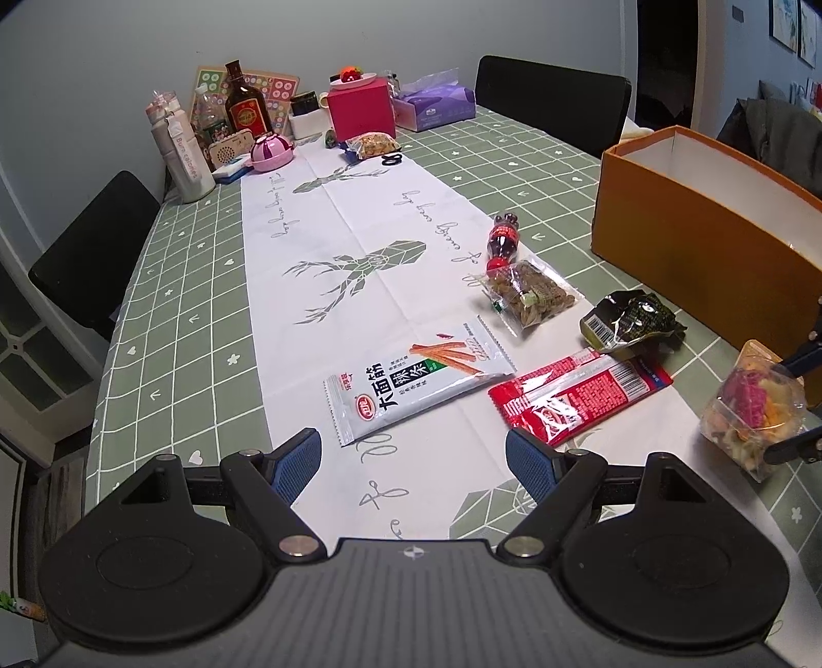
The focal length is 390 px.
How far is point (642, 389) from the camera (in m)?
0.25
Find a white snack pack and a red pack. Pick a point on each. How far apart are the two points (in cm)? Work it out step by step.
White snack pack: pixel (416, 383), depth ≈ 28.0 cm
Red pack: pixel (576, 393), depth ≈ 25.3 cm
Gap across the image ≈ 11.3 cm
Depth gap = 28.0 - 25.3 = 2.7 cm
Straight-line distance = √(gap across the image² + depth gap²) = √(11.3² + 2.7²) = 11.6 cm
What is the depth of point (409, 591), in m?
0.05
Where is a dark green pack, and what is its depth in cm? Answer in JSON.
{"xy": [630, 321], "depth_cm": 27.2}
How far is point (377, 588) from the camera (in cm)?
5.0
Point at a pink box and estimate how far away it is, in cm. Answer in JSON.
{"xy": [360, 111], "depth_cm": 63.1}
